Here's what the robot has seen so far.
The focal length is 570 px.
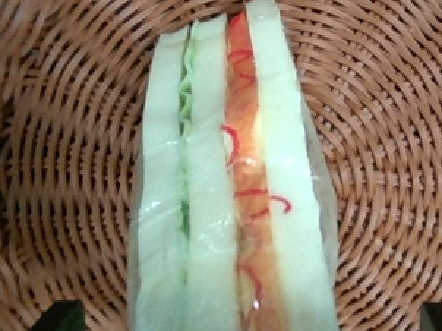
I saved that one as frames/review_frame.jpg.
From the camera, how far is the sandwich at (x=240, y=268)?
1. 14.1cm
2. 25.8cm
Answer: 1. 14.1cm
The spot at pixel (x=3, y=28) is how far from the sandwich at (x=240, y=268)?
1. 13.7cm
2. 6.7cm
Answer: 1. 13.7cm
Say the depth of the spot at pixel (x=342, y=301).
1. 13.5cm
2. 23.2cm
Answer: 2. 23.2cm
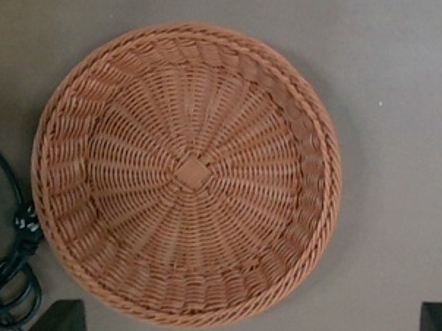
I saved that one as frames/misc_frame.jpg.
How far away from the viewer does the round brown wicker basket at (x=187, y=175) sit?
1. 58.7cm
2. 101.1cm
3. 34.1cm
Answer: 1. 58.7cm
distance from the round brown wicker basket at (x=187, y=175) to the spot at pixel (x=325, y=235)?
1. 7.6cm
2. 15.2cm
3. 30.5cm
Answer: 2. 15.2cm
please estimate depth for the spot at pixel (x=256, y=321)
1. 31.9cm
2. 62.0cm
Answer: 2. 62.0cm
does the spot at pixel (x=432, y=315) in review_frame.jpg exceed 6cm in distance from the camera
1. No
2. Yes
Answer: 2. Yes
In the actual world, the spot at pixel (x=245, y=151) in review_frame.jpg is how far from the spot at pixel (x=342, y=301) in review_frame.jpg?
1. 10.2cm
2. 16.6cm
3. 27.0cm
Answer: 1. 10.2cm
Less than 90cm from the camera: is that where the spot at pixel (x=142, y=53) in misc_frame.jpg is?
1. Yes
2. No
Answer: 1. Yes
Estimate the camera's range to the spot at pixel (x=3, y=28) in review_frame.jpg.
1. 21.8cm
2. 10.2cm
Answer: 1. 21.8cm
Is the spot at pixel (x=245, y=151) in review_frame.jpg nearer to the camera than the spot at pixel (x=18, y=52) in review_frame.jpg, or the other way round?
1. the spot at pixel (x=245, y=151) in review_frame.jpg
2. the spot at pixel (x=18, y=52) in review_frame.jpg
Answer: 1. the spot at pixel (x=245, y=151) in review_frame.jpg
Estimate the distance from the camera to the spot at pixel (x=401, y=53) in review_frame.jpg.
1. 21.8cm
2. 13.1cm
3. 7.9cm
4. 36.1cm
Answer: 1. 21.8cm
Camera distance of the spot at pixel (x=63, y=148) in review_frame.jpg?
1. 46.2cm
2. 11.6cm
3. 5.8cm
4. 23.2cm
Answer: 4. 23.2cm
